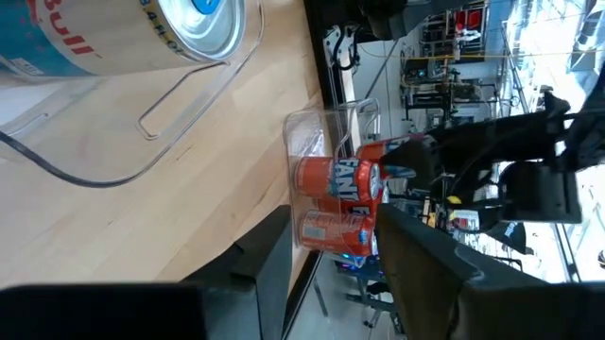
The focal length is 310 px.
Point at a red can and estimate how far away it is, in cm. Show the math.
Location: (335, 232)
Endpoints: (335, 252), (339, 215)
Span in the image = sqrt((339 - 335)^2 + (252 - 215)^2) = 37 px
Real span ≈ 5.9 cm
Distance from the camera = focal length * real span / span in the image = 310 * 5.9 / 37 = 49.4 cm
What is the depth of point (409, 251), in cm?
7.9
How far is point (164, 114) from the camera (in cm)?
27.5
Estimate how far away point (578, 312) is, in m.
0.036
